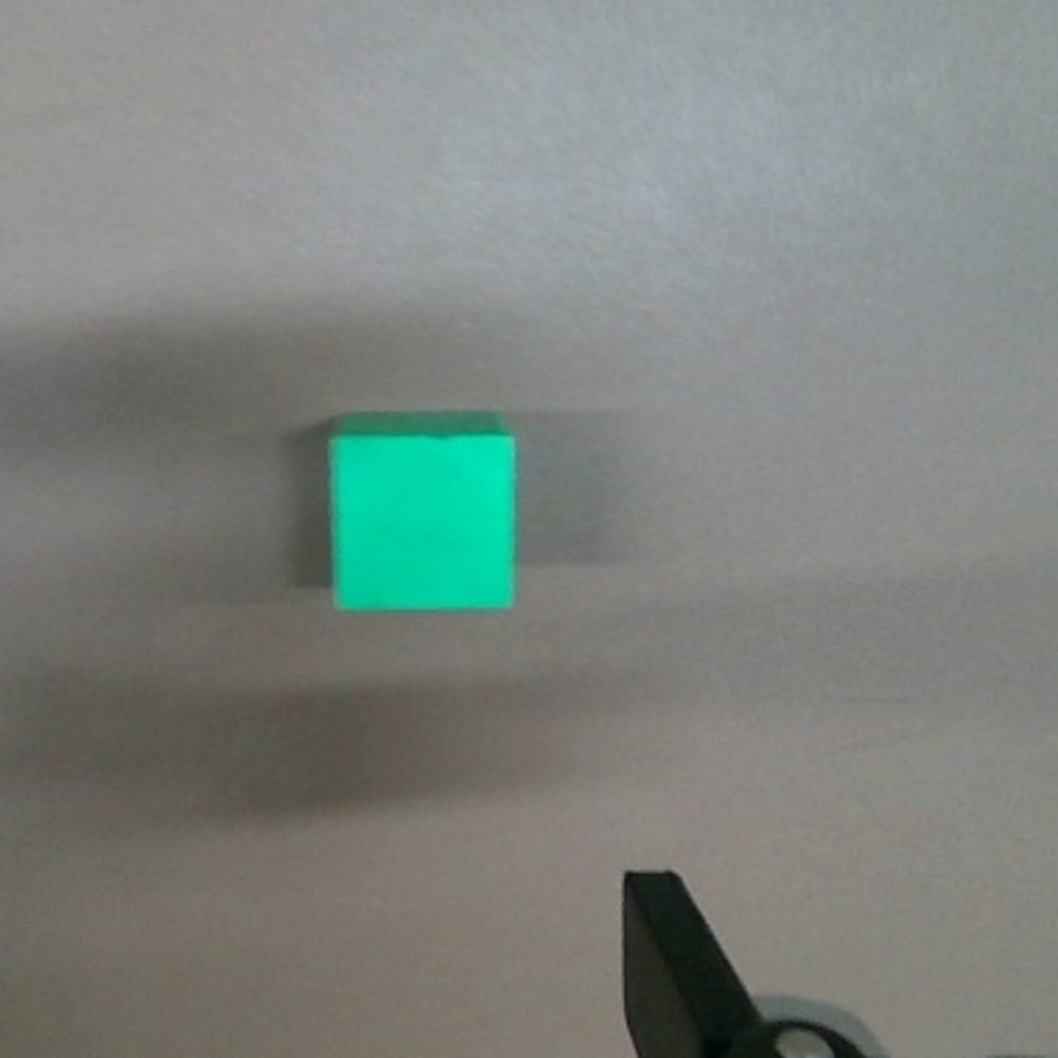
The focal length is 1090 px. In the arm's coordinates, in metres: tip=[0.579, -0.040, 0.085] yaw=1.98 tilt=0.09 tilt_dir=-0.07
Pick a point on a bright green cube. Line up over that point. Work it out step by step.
Bright green cube: at (421, 480)
Where the gripper would land: (343, 677)
Offset right in the image: about 0.018 m
Offset up in the image: about 0.051 m
Image right, in the arm's axes = (cos(yaw), sin(yaw)) = (cos(1.98), sin(1.98)) = (-0.398, 0.917)
Image up, in the arm's axes = (-sin(yaw), cos(yaw)) = (-0.917, -0.398)
Move = offset right * image right + offset up * image up = 0.018 * (-0.398, 0.917) + 0.051 * (-0.917, -0.398) = (-0.054, -0.004) m
Goal = tip + move = (0.579, -0.040) + (-0.054, -0.004) = (0.525, -0.044) m
Distance to move = sqrt((-0.054)^2 + (-0.004)^2) = 0.054 m
Lined up to begin with (within 0.02 m)? 0.054 >= 0.02, so no
